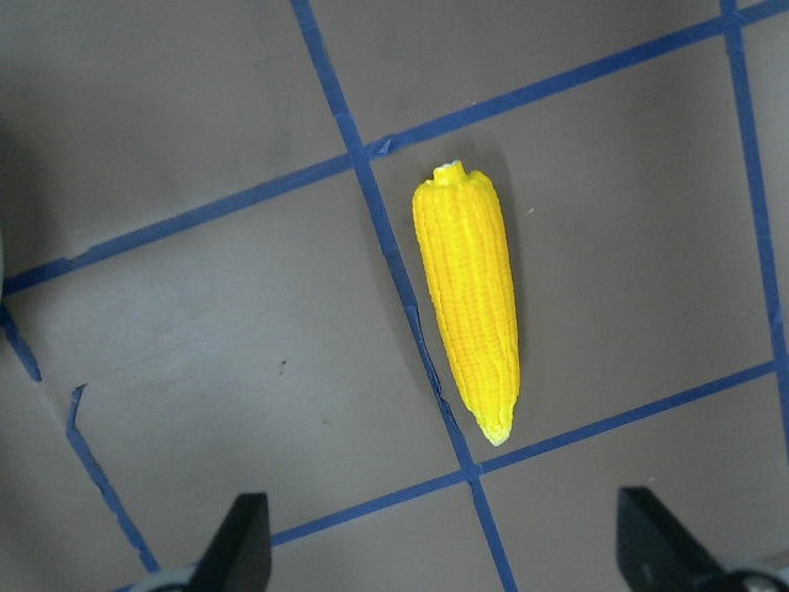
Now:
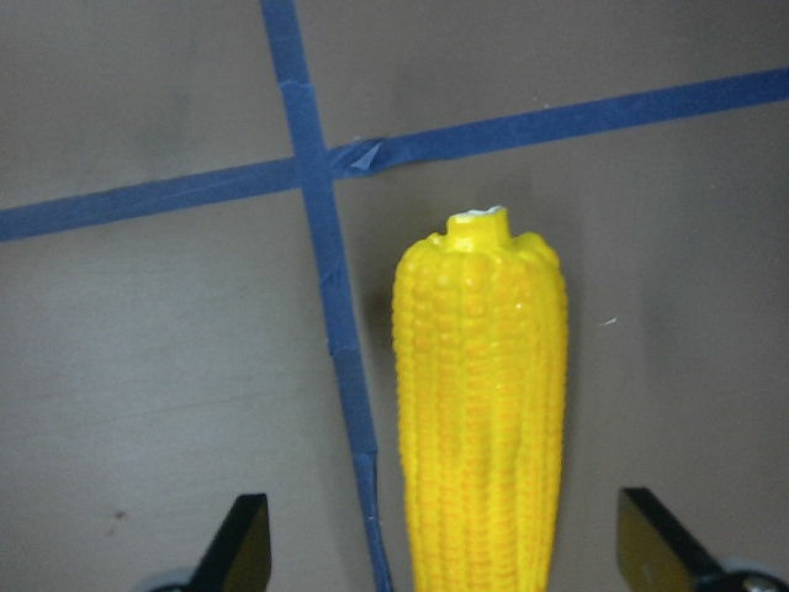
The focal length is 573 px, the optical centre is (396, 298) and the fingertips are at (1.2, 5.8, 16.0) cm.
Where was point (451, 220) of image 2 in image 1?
[435, 170]
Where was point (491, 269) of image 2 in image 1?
[457, 191]
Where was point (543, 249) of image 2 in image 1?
[482, 177]
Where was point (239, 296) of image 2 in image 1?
[331, 231]
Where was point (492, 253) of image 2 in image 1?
[457, 183]
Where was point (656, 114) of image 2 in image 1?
[532, 97]
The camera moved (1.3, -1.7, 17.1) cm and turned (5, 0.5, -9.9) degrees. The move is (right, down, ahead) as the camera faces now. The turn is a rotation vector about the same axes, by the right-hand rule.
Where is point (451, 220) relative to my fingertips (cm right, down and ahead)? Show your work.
Same point in image 1: (435, 170)
Lens distortion: small, but the point shifts too little to triangulate reliably
Depth by eye ~ 16.3 cm
Right of the camera = (x - centre x) * depth / focal length = (451 - 396) * 16.3 / 573 = 1.6 cm
Down from the camera = (y - centre y) * depth / focal length = (220 - 298) * 16.3 / 573 = -2.2 cm
Offset = (right, down, depth) - fingertips = (1.6, -2.2, 16.3) - (1.2, 5.8, 16.0) = (0.4, -8.0, 0.3) cm
If I closed now, would that point be between the fingertips? no
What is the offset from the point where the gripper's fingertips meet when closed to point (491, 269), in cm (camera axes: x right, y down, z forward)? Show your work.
Same point in image 1: (457, 191)
Lens distortion: small
Corrected for the turn = (457, 191) rotated by (-5, -0.5, 9.9) degrees = (464, 253)
Parallax in x = 464 - 491 = -27 px
Pixels from centre = 464 - 396 = 68 px
Depth = (focal length * move right - pixels from centre * move ahead) / parallax = (573 * 1.3 - 68 * 17.1) / (-27) = (744.9 - 1162.8) / (-27) = -417.9 / (-27) = 15.5 cm
Right of the camera = (x - centre x) * depth / focal length = (491 - 396) * 15.5 / 573 = 2.6 cm
Down from the camera = (y - centre y) * depth / focal length = (269 - 298) * 15.5 / 573 = -0.8 cm
Offset = (right, down, depth) - fingertips = (2.6, -0.8, 15.5) - (1.2, 5.8, 16.0) = (1.4, -6.6, -0.5) cm
If I closed now, would that point be between the fingertips? no
